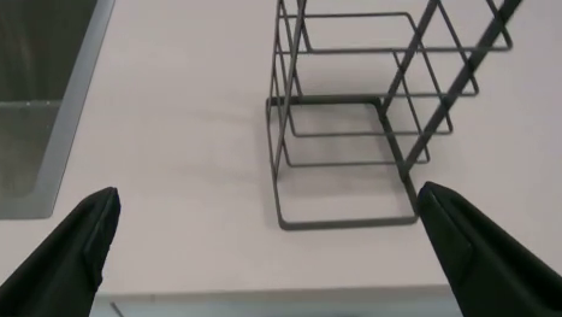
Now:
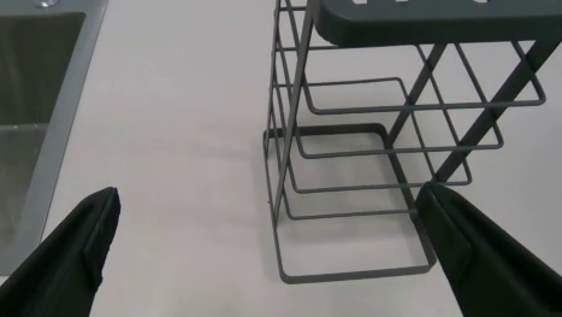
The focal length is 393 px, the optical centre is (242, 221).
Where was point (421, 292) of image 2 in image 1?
[408, 240]
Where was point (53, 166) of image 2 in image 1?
[68, 127]
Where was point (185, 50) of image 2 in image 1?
[193, 27]
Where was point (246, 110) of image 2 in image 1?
[249, 81]
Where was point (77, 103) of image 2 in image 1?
[91, 72]
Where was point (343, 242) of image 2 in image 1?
[337, 197]
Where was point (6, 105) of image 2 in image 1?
[20, 81]
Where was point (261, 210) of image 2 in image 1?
[262, 168]
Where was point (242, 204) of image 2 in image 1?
[244, 162]
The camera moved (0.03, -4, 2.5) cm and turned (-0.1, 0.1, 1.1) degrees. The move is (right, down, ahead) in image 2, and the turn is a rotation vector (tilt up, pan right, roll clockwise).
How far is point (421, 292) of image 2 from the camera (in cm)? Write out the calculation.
Match in image 1: (408, 240)
Lens distortion: small
With the camera's turn undone = (408, 240) rotated by (0.1, -0.1, -1.1) degrees = (408, 236)
Disparity in y = 236 - 292 = -56 px
Pixels from centre = 236 - 221 = 15 px
Depth = (focal length * move down - pixels from centre * move ahead) / disparity = (393 * (-4) - 15 * 2.5) / (-56) = (-1572 - 37.5) / (-56) = -1609.5 / (-56) = 28.7 cm
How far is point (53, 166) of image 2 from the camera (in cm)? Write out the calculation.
Match in image 1: (68, 127)
Lens distortion: small
With the camera's turn undone = (68, 127) rotated by (0.1, -0.1, -1.1) degrees = (65, 130)
Disparity in y = 130 - 166 = -36 px
Pixels from centre = 130 - 221 = -91 px
Depth = (focal length * move down - pixels from centre * move ahead) / disparity = (393 * (-4) - (-91) * 2.5) / (-36) = (-1572 - (-227.5)) / (-36) = -1344.5 / (-36) = 37.3 cm
